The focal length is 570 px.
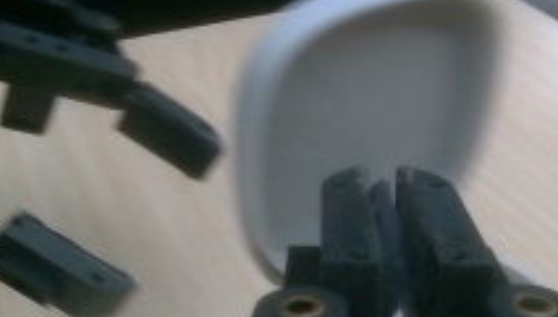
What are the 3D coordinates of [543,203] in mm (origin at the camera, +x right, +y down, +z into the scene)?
(165, 28, 340)

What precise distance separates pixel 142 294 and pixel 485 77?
19.2 centimetres

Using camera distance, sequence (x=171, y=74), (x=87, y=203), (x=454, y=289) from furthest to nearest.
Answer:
(x=171, y=74) > (x=87, y=203) > (x=454, y=289)

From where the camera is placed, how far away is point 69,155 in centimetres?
34.2

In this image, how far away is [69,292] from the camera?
0.500ft

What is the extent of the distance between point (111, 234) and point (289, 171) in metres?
0.195

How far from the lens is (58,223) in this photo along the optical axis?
11.90 inches

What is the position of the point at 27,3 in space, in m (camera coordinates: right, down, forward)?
(-0.086, -0.053, 0.205)

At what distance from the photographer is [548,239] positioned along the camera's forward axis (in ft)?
1.036

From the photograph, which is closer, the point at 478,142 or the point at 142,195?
the point at 478,142

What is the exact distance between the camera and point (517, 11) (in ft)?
1.820

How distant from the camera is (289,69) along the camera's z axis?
112 millimetres

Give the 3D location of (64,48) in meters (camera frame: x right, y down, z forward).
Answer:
(-0.072, -0.037, 0.200)

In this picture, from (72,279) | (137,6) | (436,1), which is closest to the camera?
(436,1)

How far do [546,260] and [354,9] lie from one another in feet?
0.817

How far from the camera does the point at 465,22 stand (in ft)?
0.430

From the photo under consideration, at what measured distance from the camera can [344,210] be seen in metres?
0.092

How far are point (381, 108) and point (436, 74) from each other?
0.017 metres

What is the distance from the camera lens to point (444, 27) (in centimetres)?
12.9

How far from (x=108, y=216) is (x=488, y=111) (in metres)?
0.218

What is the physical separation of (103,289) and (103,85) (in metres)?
0.080

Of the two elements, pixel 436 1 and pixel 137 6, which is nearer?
pixel 436 1
